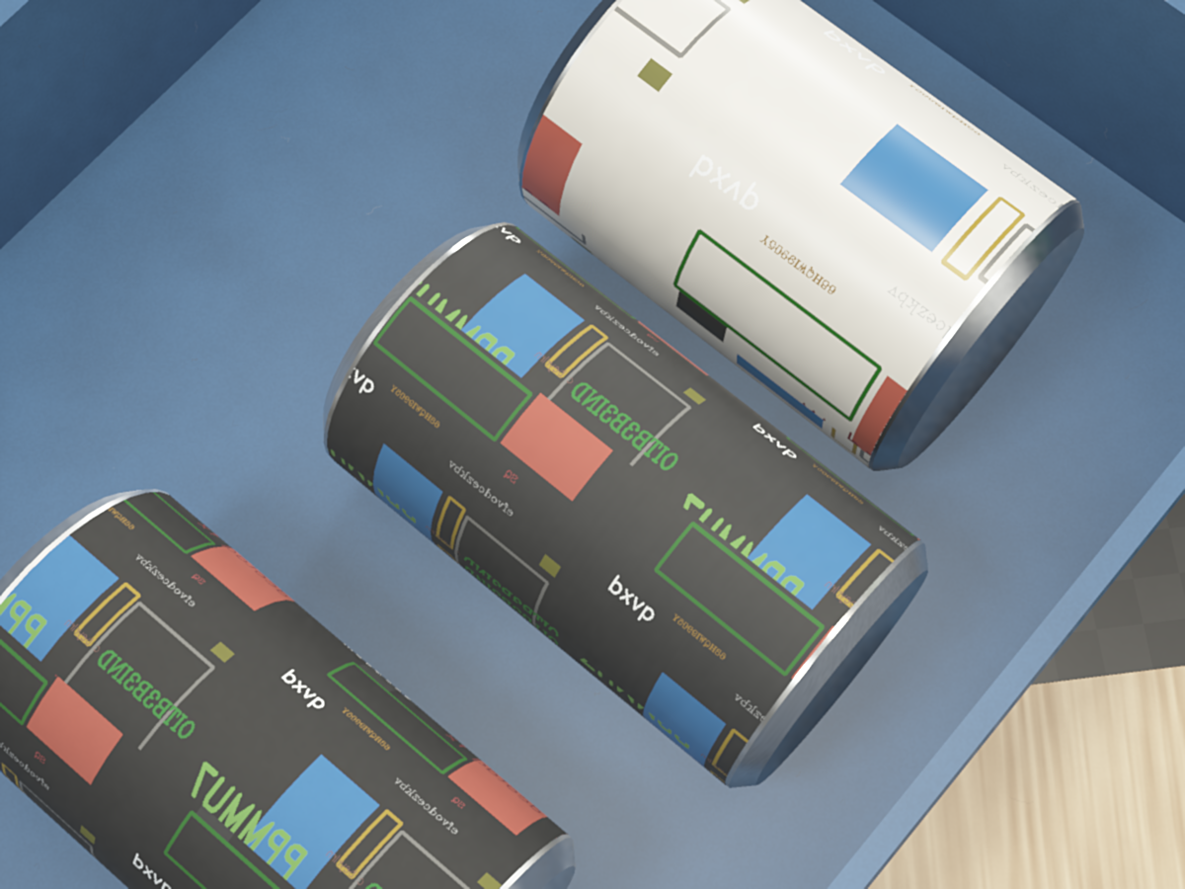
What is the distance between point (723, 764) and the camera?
1.491ft

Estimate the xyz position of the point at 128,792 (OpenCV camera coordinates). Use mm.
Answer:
(-90, 68, 432)

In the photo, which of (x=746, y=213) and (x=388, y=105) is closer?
(x=746, y=213)

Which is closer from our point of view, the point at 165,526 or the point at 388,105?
the point at 165,526

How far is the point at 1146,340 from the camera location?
0.532 m

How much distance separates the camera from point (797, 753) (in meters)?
0.496

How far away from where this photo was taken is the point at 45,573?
1.448ft

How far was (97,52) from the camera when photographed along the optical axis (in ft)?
1.696

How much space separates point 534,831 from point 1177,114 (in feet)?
0.732

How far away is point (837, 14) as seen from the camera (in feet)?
1.849

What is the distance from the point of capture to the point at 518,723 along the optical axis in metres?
0.498

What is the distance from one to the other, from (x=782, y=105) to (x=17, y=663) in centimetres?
19.4

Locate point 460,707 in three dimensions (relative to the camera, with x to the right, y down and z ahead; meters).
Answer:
(-0.030, 0.059, 0.500)

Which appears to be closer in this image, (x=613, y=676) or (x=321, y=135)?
(x=613, y=676)

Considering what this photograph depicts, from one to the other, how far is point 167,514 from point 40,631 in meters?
0.038

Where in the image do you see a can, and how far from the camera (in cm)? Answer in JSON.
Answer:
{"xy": [619, 499], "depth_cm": 44.9}

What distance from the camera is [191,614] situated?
0.441 meters

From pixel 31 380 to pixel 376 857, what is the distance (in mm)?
168
